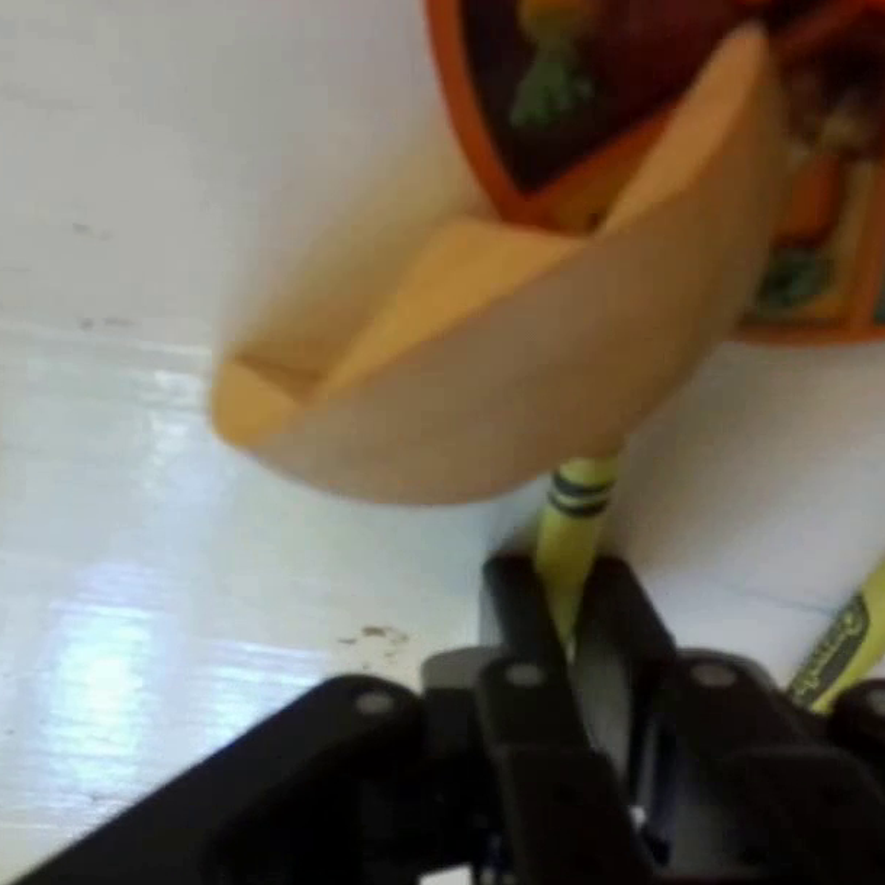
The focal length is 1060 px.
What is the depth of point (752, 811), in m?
0.10
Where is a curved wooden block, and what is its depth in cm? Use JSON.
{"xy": [541, 331], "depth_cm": 10.2}
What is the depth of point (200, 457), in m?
0.15
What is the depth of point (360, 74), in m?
0.11
